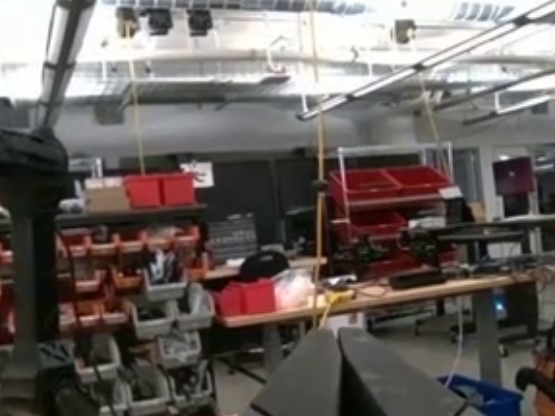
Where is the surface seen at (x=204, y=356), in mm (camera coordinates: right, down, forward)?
(-275, 557, 2312)

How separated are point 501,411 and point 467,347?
130.1 centimetres

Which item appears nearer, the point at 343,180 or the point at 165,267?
the point at 165,267

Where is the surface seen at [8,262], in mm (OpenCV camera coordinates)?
(-934, 189, 2154)

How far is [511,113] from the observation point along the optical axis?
554.1cm

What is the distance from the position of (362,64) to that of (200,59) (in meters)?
1.37

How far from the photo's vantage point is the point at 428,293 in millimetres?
2635

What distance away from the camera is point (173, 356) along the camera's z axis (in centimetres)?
226.1

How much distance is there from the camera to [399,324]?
201.16 inches

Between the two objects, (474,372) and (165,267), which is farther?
(474,372)

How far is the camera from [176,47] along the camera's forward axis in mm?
4945

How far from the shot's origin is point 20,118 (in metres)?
5.07

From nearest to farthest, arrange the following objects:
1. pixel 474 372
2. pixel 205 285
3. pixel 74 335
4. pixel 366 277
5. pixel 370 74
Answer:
pixel 74 335 < pixel 205 285 < pixel 366 277 < pixel 474 372 < pixel 370 74

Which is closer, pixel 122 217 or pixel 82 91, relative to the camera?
pixel 122 217

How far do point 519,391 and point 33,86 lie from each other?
3.98 m

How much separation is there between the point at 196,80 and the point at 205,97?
200mm

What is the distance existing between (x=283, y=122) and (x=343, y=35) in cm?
85.5

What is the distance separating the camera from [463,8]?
16.343 ft

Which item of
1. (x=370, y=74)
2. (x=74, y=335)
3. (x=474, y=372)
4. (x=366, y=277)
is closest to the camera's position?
(x=74, y=335)

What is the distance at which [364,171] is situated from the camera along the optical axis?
5176 mm

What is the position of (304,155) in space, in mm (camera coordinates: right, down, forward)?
(222, -426, 5229)

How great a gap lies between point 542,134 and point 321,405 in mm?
6073

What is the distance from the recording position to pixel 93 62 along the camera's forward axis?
487.2 cm
